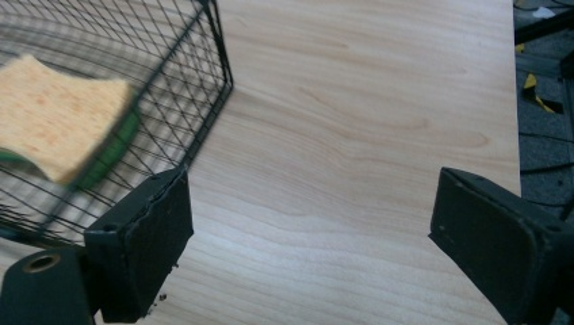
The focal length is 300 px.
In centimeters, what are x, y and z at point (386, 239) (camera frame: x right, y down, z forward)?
(6.0, 4.6, 17.5)

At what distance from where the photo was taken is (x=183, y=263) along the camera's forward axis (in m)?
0.17

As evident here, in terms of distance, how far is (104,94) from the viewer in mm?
190

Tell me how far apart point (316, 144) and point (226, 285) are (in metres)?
0.10

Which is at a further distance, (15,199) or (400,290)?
(15,199)

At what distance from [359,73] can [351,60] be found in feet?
0.05

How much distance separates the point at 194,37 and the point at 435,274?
254mm

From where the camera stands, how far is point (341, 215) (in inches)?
7.14

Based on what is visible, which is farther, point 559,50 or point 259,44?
point 559,50

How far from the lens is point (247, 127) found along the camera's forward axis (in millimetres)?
211

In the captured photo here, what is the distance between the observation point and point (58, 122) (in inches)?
7.09

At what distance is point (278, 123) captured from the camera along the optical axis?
0.21 m

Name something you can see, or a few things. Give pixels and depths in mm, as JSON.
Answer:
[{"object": "sponge", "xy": [57, 125], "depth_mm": 179}]

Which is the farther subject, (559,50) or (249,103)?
(559,50)

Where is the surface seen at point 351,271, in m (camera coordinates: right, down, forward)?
(0.037, 0.062, 0.167)

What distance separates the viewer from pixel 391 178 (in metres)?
0.19

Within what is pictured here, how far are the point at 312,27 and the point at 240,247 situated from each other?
19.6 cm

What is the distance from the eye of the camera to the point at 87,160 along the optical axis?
0.566ft
